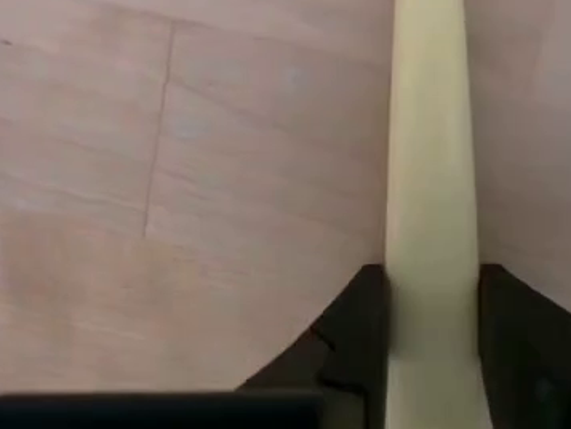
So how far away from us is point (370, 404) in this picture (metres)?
Roughly 0.063 metres from the viewpoint.
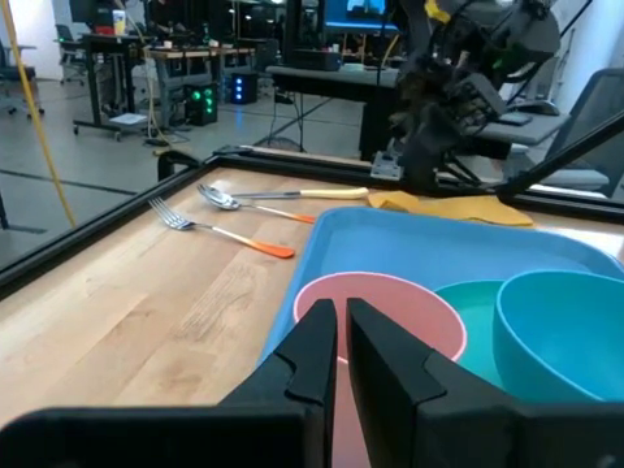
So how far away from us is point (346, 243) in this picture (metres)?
Roughly 0.522 metres from the viewpoint.
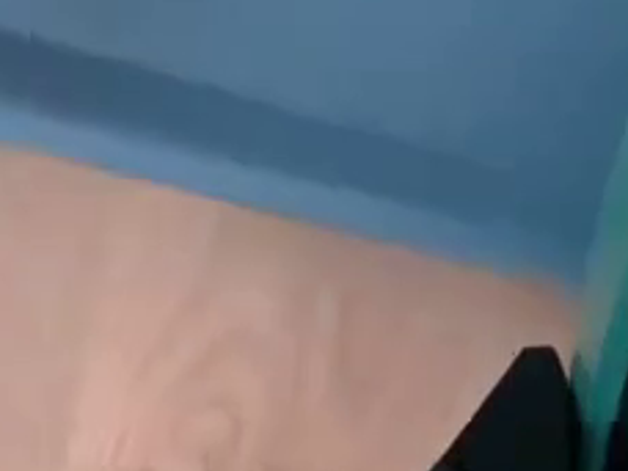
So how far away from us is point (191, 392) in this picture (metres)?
Roughly 0.255 metres from the viewpoint.
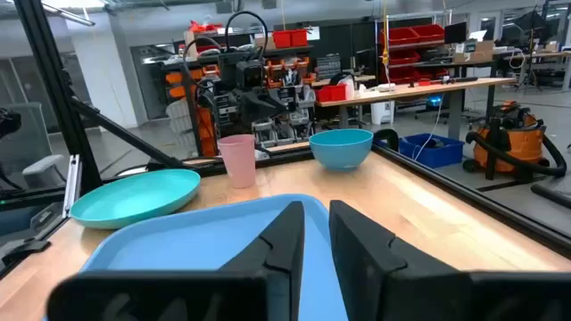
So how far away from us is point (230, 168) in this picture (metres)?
Roughly 0.659 metres from the viewpoint.
